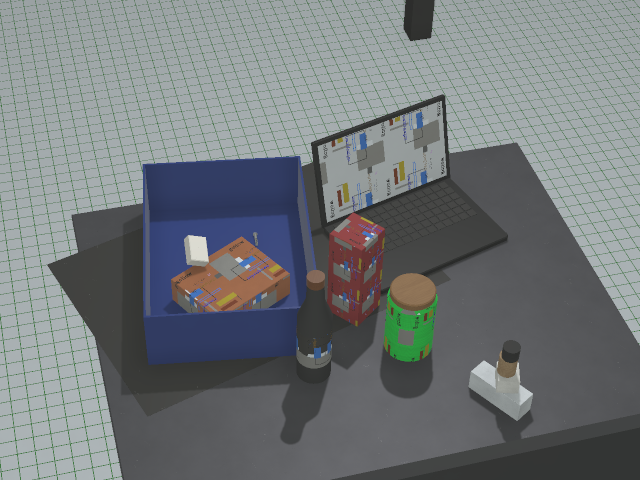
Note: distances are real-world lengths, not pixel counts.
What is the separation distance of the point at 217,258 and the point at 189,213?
19.9 centimetres

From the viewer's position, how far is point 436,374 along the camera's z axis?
7.262ft

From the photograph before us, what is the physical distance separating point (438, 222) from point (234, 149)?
1564 millimetres

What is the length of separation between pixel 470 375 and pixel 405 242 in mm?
358

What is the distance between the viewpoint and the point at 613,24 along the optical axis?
4484 millimetres

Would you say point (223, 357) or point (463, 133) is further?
point (463, 133)

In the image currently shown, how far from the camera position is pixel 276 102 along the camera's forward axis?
13.516 feet

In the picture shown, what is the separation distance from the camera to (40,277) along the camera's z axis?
138.72 inches

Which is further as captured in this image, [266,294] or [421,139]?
[421,139]

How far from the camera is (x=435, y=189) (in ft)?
8.360

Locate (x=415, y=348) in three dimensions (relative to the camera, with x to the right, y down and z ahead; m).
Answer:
(0.165, 0.187, 2.203)

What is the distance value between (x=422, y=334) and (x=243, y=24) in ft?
8.109

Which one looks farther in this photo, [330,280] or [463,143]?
[463,143]

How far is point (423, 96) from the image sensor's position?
163.72 inches

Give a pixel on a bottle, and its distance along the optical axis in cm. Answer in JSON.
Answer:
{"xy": [314, 332], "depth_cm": 210.3}

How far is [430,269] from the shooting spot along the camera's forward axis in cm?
238.5

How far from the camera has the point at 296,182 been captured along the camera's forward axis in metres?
2.488

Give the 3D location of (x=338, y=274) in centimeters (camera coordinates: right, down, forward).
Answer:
(3.2, 6.1, 223.8)
